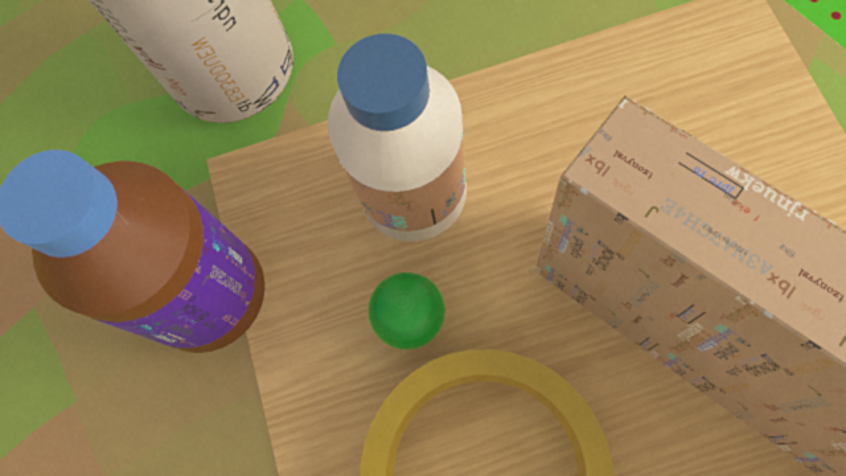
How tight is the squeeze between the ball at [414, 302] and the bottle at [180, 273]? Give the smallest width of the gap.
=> 0.052 meters
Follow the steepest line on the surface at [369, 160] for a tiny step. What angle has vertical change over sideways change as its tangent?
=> 59°
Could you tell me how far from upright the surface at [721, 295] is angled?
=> 0°
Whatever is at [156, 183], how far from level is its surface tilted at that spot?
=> 57°
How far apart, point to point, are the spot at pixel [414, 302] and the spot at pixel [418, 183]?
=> 0.050 meters
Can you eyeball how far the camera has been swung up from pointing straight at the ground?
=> 19°
